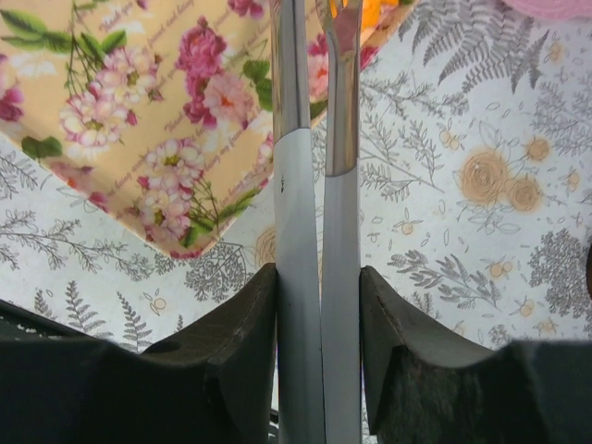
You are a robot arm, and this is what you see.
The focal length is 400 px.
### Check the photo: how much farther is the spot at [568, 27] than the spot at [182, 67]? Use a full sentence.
The front-to-back separation from the spot at [182, 67] back to the spot at [568, 27] is 0.050 m.

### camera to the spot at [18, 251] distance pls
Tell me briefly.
The camera depth at the spot at [18, 251] is 0.262 m.

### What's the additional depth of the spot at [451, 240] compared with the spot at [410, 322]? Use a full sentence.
The difference in camera distance, the spot at [451, 240] minus the spot at [410, 322], is 0.223 m.

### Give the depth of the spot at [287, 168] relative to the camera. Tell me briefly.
The depth of the spot at [287, 168] is 0.134 m.

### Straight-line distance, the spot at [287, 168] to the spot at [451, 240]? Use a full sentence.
From the spot at [287, 168] to the spot at [451, 240] it is 0.221 m.

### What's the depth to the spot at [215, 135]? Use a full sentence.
The z-distance from the camera to the spot at [215, 135] is 0.272 m.

